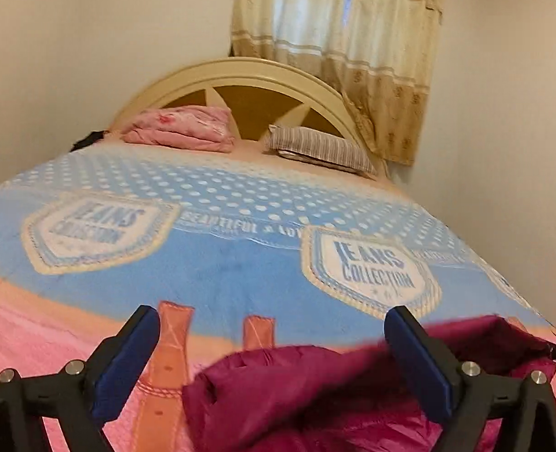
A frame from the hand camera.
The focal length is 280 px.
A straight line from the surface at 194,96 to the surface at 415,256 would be 1.54 m long.
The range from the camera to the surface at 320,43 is 1.49 m.
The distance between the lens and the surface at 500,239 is 1.36 m.
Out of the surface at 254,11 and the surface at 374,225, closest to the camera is the surface at 374,225.
